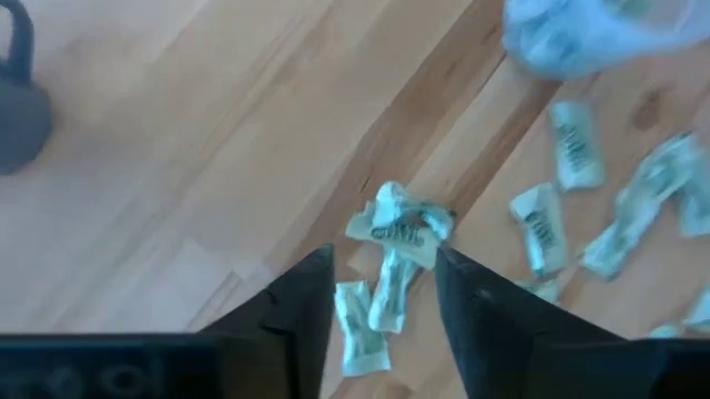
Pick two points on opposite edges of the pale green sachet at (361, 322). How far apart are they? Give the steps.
Real size ≈ 5.9 cm
Edges: (357, 282), (367, 372)
Size in pixels = √((367 - 357)² + (372 - 282)²) = 91 px
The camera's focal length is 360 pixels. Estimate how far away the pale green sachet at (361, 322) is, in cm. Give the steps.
Distance = focal length × real size / size in pixels = 360 × 5.9 / 91 = 23.3 cm
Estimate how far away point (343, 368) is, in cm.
23.0
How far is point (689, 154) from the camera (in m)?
0.26
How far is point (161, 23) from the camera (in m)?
0.23
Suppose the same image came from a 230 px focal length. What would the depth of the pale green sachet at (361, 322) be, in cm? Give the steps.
Distance = focal length × real size / size in pixels = 230 × 5.9 / 91 = 14.9 cm
